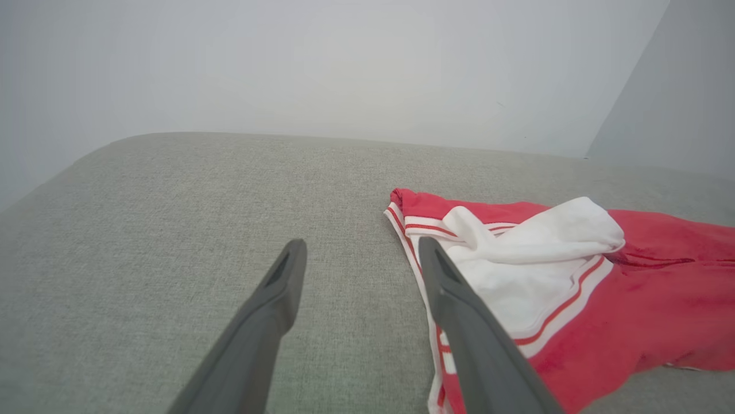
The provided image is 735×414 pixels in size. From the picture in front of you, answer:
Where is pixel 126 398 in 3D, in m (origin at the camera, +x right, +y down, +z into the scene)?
(-0.126, 0.106, 0.137)

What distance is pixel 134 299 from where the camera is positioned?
18.0cm

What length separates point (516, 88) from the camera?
567 mm

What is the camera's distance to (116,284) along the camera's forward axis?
0.19 m

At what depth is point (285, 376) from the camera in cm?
15.3

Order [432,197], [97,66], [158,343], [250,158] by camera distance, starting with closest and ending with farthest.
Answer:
[158,343] < [432,197] < [250,158] < [97,66]

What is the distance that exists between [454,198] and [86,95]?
0.70 metres

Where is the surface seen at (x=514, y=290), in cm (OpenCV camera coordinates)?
(8.7, 5.5, 16.3)

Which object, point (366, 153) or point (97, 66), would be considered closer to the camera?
point (366, 153)

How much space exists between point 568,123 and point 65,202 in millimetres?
850

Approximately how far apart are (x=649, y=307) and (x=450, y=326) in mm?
202

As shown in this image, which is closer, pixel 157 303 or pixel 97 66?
pixel 157 303

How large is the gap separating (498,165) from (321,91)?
36.6cm

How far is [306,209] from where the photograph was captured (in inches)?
10.21

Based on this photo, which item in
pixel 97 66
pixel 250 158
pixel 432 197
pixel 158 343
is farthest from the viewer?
pixel 97 66

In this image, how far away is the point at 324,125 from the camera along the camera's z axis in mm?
592

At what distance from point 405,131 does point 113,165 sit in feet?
1.62

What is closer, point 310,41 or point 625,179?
point 625,179

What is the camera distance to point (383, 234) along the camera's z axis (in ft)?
0.77

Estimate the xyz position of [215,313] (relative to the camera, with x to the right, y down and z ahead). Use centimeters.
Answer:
(-9.7, 7.5, 17.6)

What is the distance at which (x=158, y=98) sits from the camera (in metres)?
0.53

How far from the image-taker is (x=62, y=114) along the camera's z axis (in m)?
0.53

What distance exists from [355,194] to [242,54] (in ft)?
1.31
